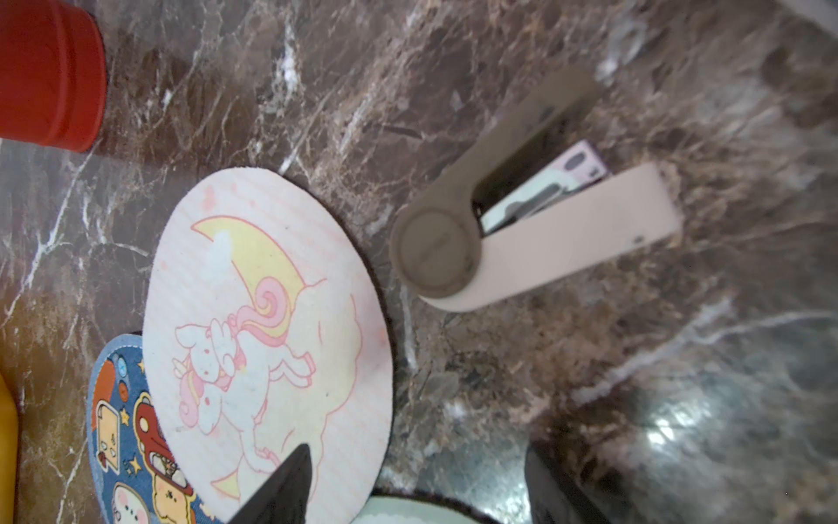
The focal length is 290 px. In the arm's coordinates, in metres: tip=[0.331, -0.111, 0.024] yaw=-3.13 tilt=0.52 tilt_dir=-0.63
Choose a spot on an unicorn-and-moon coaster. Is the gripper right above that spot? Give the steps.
Unicorn-and-moon coaster: pixel (266, 344)
Going straight down, the gripper lands at: (438, 396)
Error right in the picture ≈ -0.093 m
Error up in the picture ≈ 0.002 m
Picture right, in the arm's axes = (cos(yaw), sin(yaw)) = (cos(-3.13), sin(-3.13)) = (-1.000, -0.012)
Picture up, in the arm's axes = (-sin(yaw), cos(yaw)) = (0.012, -1.000)
Move = error right × picture right + error up × picture up = -0.093 × (-1.000, -0.012) + 0.002 × (0.012, -1.000) = (0.093, -0.001) m
New position = tip + move = (0.331, -0.111) + (0.093, -0.001) = (0.424, -0.112) m
Distance to move = √(0.093² + (-0.001)²) = 0.093 m
Lined up (within 0.02 m)? 0.093 ≥ 0.02, so no
